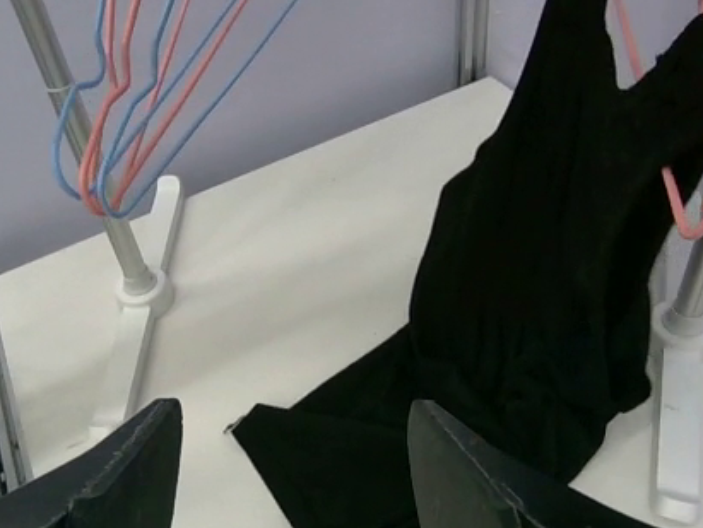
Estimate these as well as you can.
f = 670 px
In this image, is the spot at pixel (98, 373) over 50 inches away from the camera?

no

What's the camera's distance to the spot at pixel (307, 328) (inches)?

26.2 inches

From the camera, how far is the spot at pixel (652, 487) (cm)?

51.2 centimetres

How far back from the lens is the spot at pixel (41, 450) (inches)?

23.1 inches

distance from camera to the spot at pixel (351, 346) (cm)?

64.5 centimetres

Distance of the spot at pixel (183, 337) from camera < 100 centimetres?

yes

